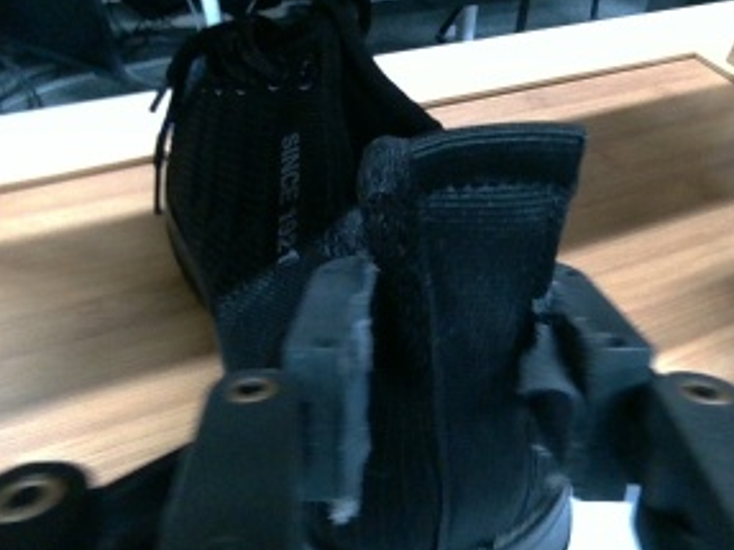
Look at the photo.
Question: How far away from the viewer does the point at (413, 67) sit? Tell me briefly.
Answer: Depth: 0.359 metres.

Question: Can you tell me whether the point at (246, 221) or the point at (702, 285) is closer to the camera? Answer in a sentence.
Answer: The closer one is the point at (246, 221).

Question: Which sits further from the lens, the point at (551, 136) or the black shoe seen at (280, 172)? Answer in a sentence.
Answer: The black shoe seen at (280, 172) sits farther back.

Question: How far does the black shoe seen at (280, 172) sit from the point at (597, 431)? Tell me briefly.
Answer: About 0.110 metres, straight-line.

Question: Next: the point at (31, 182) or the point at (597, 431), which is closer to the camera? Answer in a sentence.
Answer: The point at (597, 431) is nearer the lens.

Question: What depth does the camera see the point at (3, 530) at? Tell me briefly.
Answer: Depth: 0.054 metres.

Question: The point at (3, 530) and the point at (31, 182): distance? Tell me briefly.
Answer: Around 0.257 metres, point to point.

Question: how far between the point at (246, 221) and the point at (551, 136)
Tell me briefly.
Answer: roughly 0.096 metres

